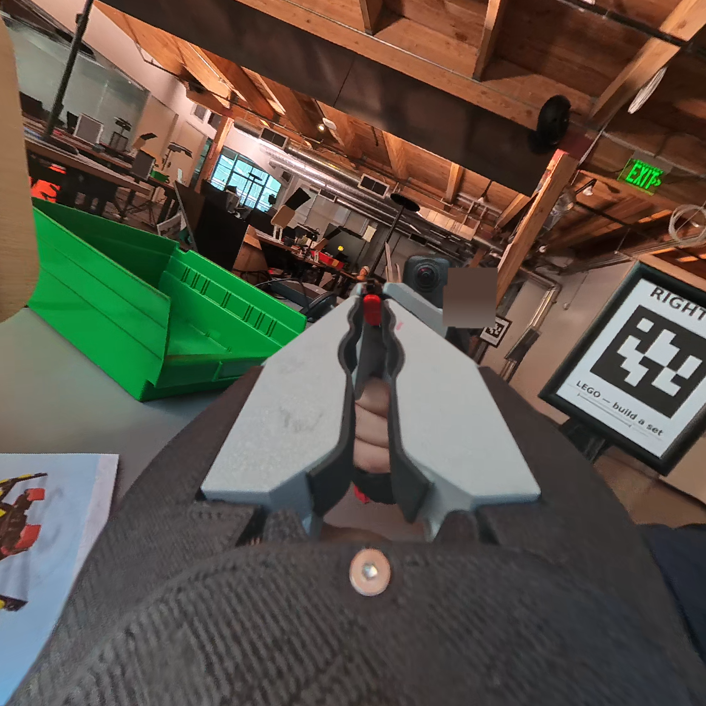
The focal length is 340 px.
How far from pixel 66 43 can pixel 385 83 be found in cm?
490.6

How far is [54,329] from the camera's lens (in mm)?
368

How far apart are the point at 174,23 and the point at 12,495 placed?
5.710 m

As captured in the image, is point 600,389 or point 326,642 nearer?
point 326,642

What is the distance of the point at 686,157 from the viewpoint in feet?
9.619

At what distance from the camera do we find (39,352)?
324 mm

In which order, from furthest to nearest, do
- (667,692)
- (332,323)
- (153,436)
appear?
(153,436)
(332,323)
(667,692)

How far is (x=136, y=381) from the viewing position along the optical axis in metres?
0.317

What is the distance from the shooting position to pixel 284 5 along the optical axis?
11.645 ft

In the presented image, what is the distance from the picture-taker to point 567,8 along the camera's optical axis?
2419 millimetres

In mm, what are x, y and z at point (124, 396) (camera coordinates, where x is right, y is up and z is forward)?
(-200, -36, 320)

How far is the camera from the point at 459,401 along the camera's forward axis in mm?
83

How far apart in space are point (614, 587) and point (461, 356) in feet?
0.190

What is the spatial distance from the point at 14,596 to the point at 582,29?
13.554ft

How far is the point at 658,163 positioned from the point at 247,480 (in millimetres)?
4530

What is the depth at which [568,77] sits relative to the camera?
299.1 cm

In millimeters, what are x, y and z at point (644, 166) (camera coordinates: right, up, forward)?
(2801, 1787, 2992)

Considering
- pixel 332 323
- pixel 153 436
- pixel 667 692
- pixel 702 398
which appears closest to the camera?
pixel 667 692

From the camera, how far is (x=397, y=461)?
0.242 feet

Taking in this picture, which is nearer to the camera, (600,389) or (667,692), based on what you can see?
(667,692)

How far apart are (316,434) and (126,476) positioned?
0.747 ft

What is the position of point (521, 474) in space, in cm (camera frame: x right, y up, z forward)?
(3.4, -2.4, 6.7)

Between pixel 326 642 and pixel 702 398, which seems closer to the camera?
pixel 326 642
